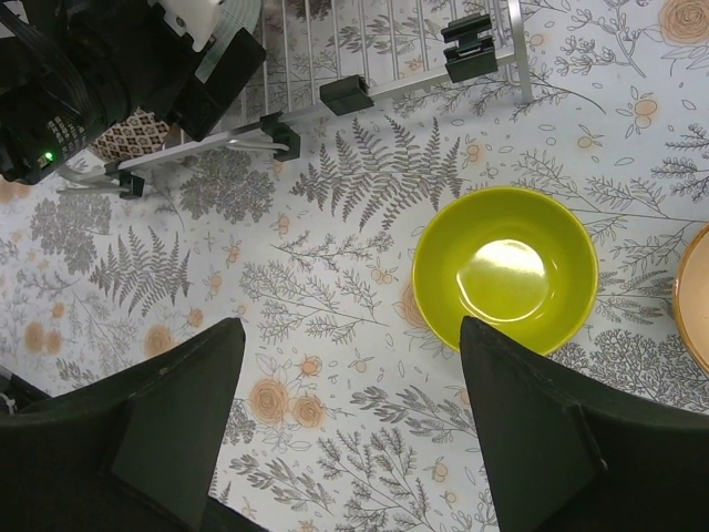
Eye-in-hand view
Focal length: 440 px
| the lime-green bowl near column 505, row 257 along-axis distance ahead of gripper (centimetres) | 13 |
| TCP approach distance the rack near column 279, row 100 (centimetres) | 31 |
| gap fingertips the tan plate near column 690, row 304 (centimetres) | 22 |
| the lime-green bowl side relative to gripper (left/right) | right |
